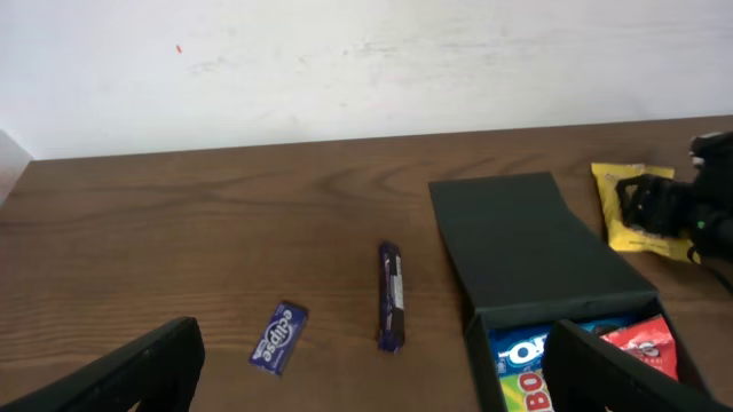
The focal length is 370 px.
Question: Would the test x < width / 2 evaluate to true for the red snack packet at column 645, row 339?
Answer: no

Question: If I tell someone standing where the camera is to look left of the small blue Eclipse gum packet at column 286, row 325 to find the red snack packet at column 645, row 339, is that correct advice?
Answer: no

